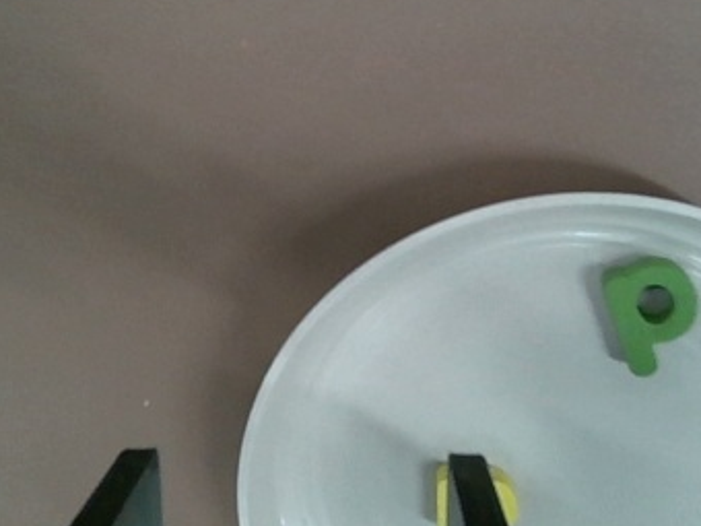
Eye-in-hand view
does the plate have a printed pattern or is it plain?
it's plain, with no printed pattern on the part you can see.
what is distance of the beige plate seen at 582,450 to the camera
256 millimetres
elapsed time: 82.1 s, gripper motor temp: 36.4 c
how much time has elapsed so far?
82.1 seconds have elapsed.
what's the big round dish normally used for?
serving or eating food
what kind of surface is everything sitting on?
a plain brownish-grey flat surface
What's the spatial distance between the surface at 405,401 and the surface at 413,520?
45 millimetres
distance the surface at 205,293 and the beige plate seen at 582,450
129 millimetres
